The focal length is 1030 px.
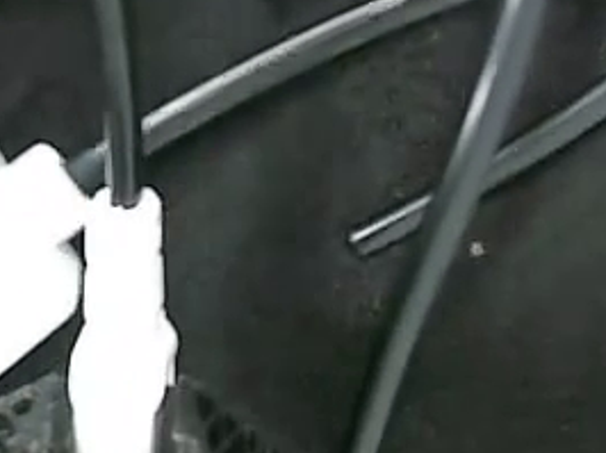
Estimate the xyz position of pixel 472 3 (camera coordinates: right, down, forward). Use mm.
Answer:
(22, -29, 141)

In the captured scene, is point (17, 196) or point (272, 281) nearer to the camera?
point (17, 196)

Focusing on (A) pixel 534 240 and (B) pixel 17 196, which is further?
(A) pixel 534 240

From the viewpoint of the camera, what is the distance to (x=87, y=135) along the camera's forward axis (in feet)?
0.457

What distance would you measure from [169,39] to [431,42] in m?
0.035

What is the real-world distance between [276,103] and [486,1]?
3.0 centimetres

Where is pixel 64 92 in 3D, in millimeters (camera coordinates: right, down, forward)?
(-32, -18, 137)

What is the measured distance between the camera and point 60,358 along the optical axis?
146 mm

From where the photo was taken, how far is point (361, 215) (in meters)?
0.146

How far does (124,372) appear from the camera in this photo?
0.118 m

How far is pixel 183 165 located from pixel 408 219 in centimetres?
3.2

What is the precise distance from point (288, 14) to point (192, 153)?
0.022 metres

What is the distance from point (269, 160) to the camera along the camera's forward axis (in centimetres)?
14.3

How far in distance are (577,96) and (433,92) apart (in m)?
0.019

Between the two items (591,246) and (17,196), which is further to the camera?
(591,246)

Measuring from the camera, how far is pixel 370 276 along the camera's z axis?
0.149 metres

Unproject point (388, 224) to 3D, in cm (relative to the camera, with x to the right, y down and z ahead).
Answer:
(1.2, 0.0, 14.7)

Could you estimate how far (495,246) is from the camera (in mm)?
149

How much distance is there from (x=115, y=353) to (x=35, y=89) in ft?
0.135

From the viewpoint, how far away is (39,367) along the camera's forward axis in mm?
146

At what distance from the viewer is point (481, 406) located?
15.5 centimetres
